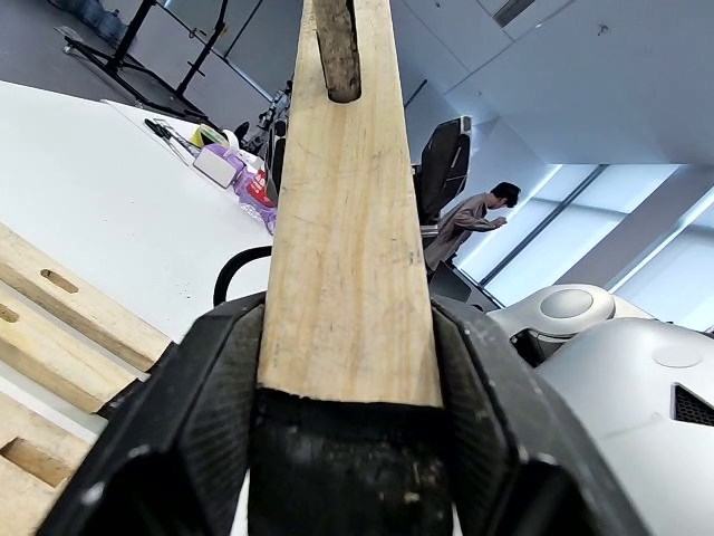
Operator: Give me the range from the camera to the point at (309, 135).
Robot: I'd say 4 inches.
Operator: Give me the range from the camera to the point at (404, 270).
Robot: I'd say 3 inches.
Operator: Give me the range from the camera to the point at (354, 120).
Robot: I'd say 5 inches.
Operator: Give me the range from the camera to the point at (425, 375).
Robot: I'd say 3 inches.
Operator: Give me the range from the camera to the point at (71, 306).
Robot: I'd say 12 inches.
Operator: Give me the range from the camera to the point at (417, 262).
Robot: I'd say 3 inches.
